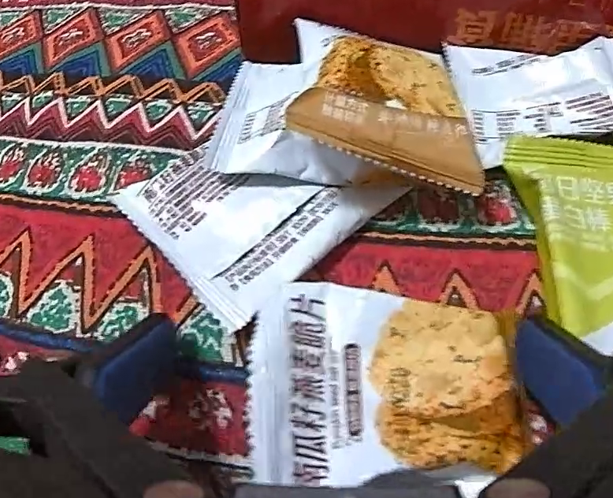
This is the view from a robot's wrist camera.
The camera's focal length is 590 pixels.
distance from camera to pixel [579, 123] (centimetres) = 19.0
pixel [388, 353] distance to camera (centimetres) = 14.6
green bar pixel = [602, 237]
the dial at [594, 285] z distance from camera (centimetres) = no dial visible
